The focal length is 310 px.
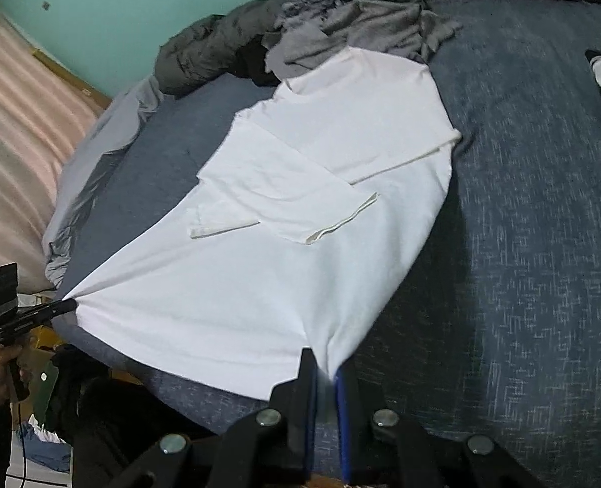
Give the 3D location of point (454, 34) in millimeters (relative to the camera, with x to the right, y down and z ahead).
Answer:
(331, -492, 510)

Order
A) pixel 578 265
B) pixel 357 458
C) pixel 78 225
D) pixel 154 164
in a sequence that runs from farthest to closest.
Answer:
pixel 78 225 → pixel 154 164 → pixel 578 265 → pixel 357 458

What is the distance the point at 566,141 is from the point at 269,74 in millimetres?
703

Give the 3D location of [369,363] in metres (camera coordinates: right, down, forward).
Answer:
(0.068, 0.118, 0.281)

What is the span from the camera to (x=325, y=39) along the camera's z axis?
594 millimetres

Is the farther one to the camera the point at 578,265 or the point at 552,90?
the point at 552,90

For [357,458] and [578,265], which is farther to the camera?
[578,265]

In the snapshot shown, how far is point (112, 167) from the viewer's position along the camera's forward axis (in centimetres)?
115.6

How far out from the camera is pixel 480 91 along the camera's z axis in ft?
1.270

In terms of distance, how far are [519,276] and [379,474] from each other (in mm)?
265

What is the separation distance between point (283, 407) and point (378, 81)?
553 millimetres

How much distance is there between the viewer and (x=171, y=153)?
86.1 cm

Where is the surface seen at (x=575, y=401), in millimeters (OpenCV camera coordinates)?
(226, 124, 149)

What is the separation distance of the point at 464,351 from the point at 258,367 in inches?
7.49

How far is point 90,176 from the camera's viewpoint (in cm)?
106.2

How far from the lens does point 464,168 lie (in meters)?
0.339

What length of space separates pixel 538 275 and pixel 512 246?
1.70 inches

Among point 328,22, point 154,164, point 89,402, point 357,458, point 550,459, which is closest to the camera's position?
point 357,458

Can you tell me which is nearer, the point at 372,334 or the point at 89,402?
the point at 372,334

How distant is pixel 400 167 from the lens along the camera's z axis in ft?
1.223

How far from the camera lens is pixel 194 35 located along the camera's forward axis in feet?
3.380

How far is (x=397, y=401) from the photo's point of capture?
9.64 inches

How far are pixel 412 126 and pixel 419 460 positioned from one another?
435mm
